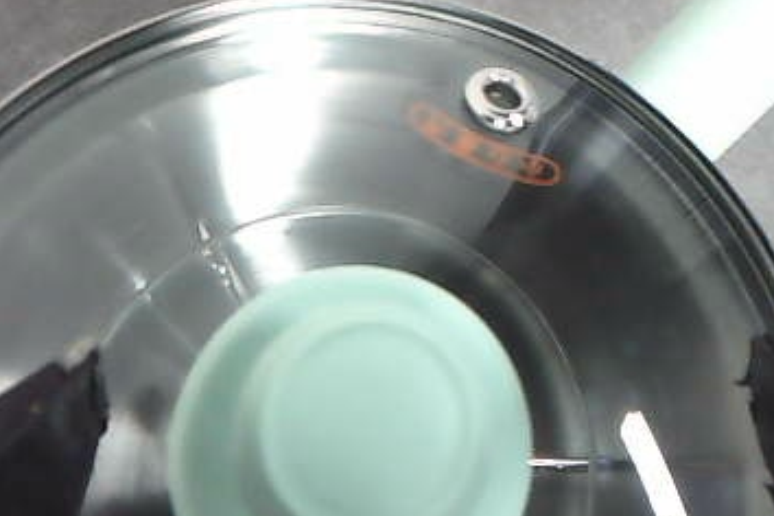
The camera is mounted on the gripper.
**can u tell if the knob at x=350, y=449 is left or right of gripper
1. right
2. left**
2. left

